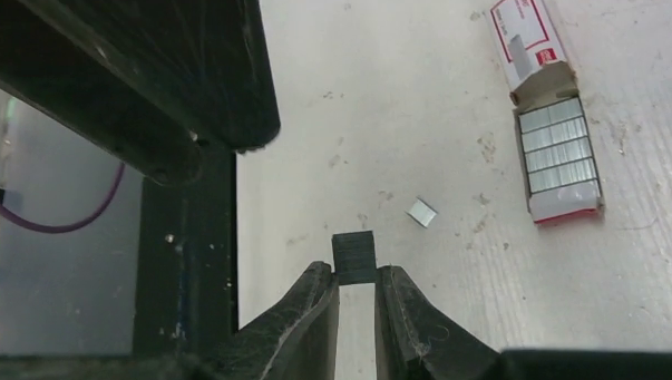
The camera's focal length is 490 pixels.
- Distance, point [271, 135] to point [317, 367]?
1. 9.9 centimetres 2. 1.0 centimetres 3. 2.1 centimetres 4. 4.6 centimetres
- 4
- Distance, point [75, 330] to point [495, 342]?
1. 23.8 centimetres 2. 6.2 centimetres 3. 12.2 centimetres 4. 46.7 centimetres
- 4
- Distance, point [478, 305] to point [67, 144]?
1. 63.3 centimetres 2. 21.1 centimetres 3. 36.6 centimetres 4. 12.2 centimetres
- 1
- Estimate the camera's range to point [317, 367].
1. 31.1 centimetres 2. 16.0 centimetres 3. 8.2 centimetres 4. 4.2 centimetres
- 3
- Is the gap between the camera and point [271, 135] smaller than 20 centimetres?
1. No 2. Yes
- 2
